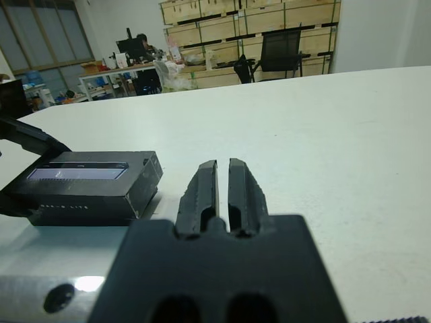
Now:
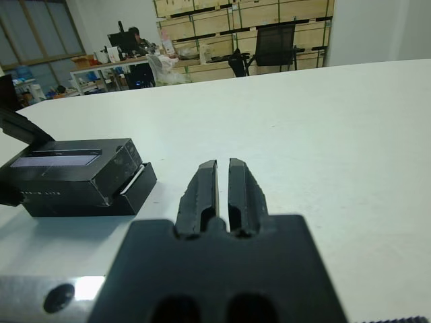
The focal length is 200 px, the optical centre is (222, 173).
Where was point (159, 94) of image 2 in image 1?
[166, 100]
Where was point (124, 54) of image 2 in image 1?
[131, 60]
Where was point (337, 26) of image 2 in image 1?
[342, 32]
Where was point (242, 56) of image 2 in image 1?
[248, 62]
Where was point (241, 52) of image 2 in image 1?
[246, 58]
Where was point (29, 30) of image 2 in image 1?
[40, 36]
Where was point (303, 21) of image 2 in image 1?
[309, 27]
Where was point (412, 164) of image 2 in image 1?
[417, 174]
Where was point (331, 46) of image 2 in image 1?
[337, 52]
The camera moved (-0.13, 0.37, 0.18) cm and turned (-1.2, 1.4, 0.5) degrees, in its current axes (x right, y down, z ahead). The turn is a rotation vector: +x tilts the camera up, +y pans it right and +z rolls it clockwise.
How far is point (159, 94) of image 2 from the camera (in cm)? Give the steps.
Same point in image 1: (166, 100)
Lens distortion: small
With the camera's turn undone = (166, 100) rotated by (1.2, -1.4, -0.5) degrees = (160, 95)
Disparity in x = 160 - 159 = 1 px, too small to triangulate
Estimated depth ≈ 56.0 cm
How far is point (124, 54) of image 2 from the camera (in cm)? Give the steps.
Same point in image 1: (131, 60)
Lens distortion: small
With the camera's turn undone = (131, 60) rotated by (1.2, -1.4, -0.5) degrees = (123, 54)
Disparity in x = 123 - 124 = -1 px, too small to triangulate
Estimated depth ≈ 299.4 cm
